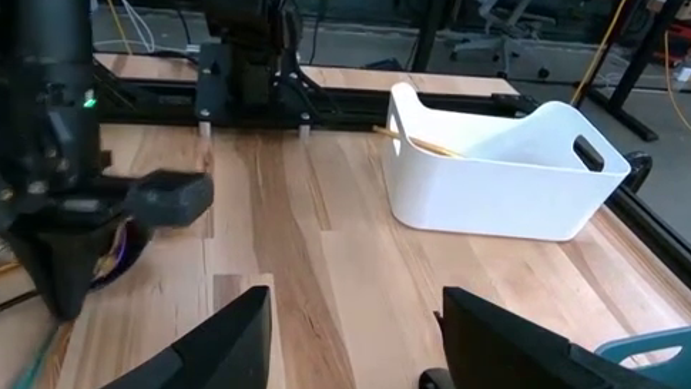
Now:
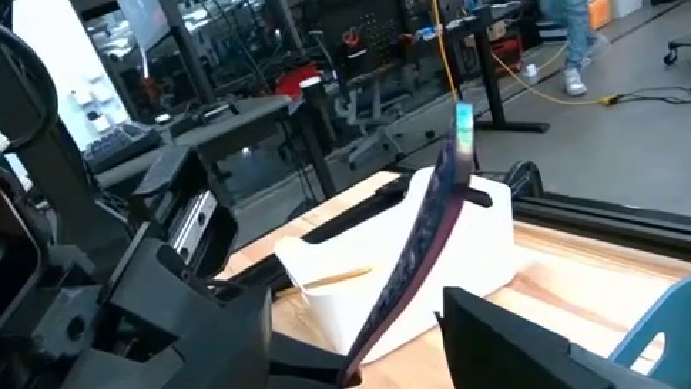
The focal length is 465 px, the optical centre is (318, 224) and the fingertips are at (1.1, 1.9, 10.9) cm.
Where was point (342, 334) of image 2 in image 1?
[421, 196]
